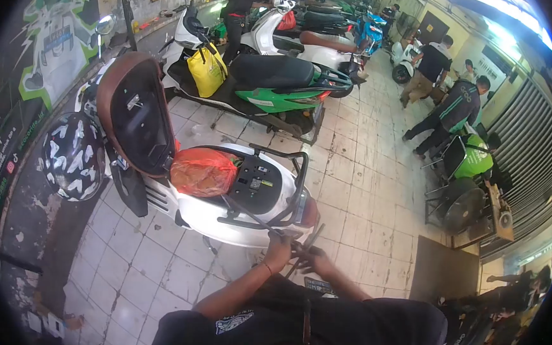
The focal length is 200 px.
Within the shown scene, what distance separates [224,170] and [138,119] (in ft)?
1.44

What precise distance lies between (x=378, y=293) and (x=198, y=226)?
1.65 meters

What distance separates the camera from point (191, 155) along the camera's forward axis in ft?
2.73

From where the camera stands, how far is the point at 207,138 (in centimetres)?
163.1

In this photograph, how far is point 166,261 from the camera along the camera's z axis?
1.21 metres

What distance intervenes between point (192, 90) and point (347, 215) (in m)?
1.84

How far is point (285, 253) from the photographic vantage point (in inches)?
18.22

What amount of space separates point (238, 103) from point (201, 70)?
44.9 cm

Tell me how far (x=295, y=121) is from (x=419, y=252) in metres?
1.86

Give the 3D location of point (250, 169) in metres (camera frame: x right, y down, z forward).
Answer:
(-0.110, -0.012, 0.843)

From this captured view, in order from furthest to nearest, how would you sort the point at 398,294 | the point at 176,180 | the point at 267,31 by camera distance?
the point at 267,31 > the point at 398,294 > the point at 176,180

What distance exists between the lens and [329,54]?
2.01m

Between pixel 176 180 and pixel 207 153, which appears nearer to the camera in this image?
pixel 176 180

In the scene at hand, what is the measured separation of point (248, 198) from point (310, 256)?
0.40m

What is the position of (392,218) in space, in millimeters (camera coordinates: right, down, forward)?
(1214, 491, 1749)

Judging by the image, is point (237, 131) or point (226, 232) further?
point (237, 131)

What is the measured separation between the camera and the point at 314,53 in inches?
76.18

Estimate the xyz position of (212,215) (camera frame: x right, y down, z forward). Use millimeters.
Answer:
(-285, 196, 841)

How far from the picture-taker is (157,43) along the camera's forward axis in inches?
74.58

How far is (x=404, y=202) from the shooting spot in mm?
1885

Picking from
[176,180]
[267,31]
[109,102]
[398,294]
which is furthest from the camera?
[267,31]

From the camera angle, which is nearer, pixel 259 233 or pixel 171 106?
pixel 259 233

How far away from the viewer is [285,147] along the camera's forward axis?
189.2cm
